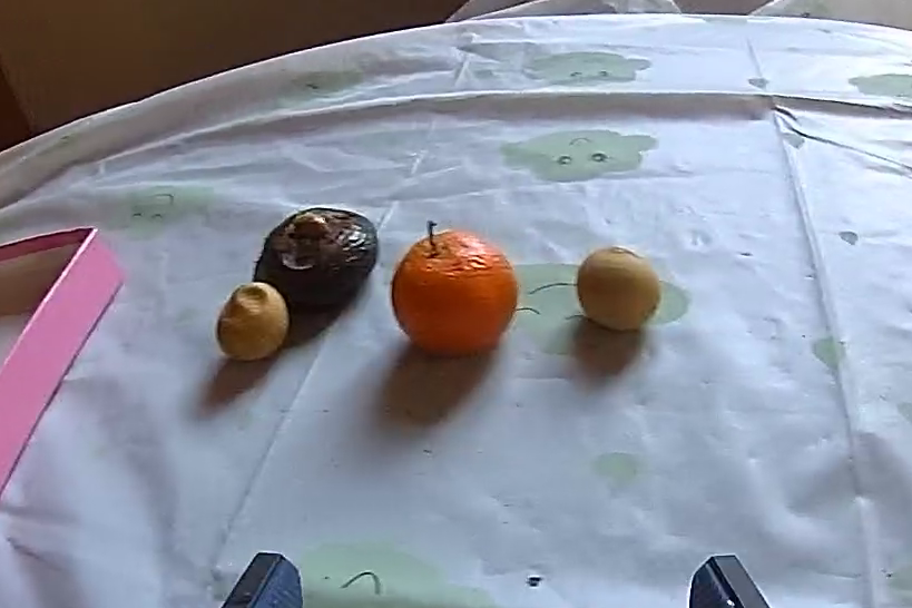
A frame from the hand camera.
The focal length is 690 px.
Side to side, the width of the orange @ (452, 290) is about 3.8 cm.
